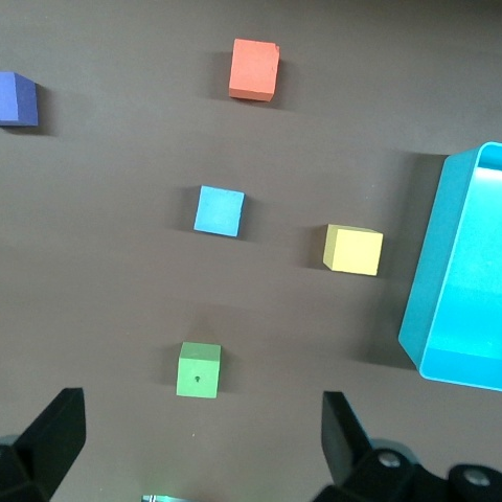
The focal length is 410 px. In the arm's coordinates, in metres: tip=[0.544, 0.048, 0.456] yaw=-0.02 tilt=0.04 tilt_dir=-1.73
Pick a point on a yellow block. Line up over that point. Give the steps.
Yellow block: pixel (352, 248)
Going straight down, the gripper lands at: (225, 245)
Error right in the image ≈ 0.177 m
Error up in the image ≈ 0.004 m
Image right, in the arm's axes = (cos(yaw), sin(yaw)) = (cos(-0.02), sin(-0.02)) = (1.000, -0.020)
Image up, in the arm's axes = (-sin(yaw), cos(yaw)) = (0.020, 1.000)
Move = error right × image right + error up × image up = 0.177 × (1.000, -0.020) + 0.004 × (0.020, 1.000) = (0.177, 0.000) m
New position = tip + move = (0.544, 0.048) + (0.177, 0.000) = (0.721, 0.048) m
Distance to move = √(0.177² + 0.000²) = 0.177 m
Lined up already (within 0.02 m)? 0.177 ≥ 0.02, so no
